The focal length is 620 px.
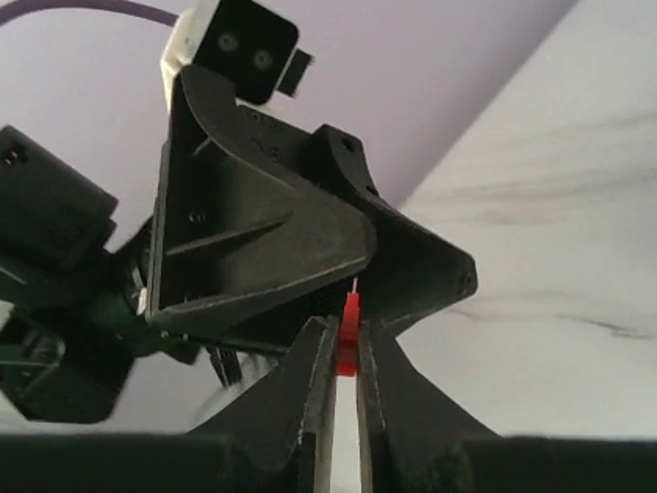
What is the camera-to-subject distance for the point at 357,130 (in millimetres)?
740

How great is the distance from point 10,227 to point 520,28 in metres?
0.64

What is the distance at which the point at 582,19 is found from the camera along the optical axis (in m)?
0.66

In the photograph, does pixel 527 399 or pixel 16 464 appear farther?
pixel 527 399

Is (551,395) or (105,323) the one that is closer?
(105,323)

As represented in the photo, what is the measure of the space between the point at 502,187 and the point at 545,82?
142 millimetres

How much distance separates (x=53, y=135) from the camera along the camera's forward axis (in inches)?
26.91

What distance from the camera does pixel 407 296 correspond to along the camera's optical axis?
0.657ft

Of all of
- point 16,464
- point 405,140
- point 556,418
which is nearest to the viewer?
point 16,464

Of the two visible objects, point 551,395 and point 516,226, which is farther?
point 516,226

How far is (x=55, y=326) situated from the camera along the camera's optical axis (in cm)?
30.0

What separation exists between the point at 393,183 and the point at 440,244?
23.07 inches

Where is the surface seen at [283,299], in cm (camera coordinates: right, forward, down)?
(-1.2, 17.4, 1.5)

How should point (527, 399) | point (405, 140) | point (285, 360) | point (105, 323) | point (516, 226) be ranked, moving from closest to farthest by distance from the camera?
point (285, 360) < point (105, 323) < point (527, 399) < point (516, 226) < point (405, 140)

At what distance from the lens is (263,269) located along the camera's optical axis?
0.18m

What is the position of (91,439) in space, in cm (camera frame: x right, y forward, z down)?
(-1.3, 3.4, 1.1)

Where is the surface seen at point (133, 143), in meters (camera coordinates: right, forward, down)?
(-0.218, 0.703, -0.116)

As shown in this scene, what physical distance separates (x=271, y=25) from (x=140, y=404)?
721 mm

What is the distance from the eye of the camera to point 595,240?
446mm

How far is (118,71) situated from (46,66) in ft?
0.23

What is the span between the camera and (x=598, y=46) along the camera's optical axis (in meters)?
0.60

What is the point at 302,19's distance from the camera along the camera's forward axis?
682mm

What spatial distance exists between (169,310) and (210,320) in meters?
0.01
